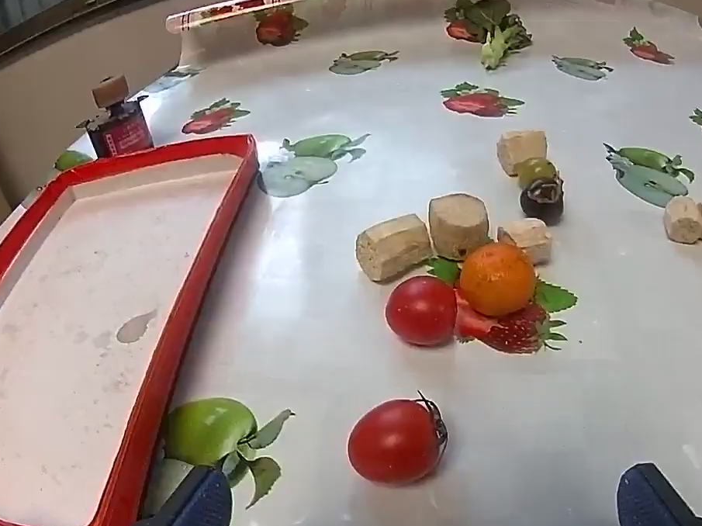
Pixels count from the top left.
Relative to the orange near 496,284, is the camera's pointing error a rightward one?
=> no
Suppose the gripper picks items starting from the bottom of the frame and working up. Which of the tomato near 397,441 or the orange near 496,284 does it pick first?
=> the tomato
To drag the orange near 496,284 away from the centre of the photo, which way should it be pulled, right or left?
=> right
